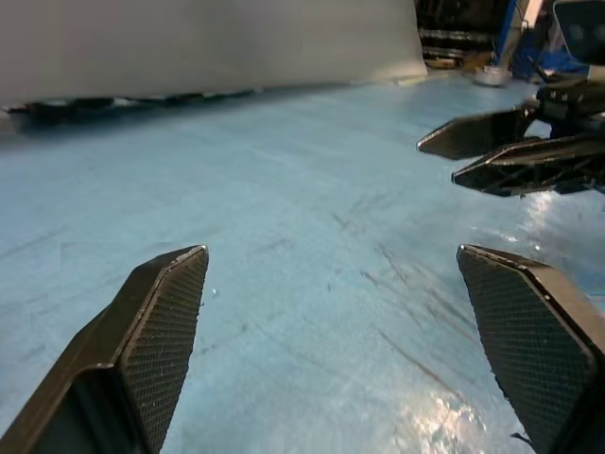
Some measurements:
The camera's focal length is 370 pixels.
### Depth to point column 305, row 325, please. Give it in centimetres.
about 18.1 centimetres

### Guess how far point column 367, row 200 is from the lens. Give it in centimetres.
about 31.1 centimetres

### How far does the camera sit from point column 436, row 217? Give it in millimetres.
about 292 millimetres

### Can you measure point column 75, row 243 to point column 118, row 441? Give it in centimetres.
about 20.2 centimetres

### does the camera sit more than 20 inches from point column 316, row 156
no

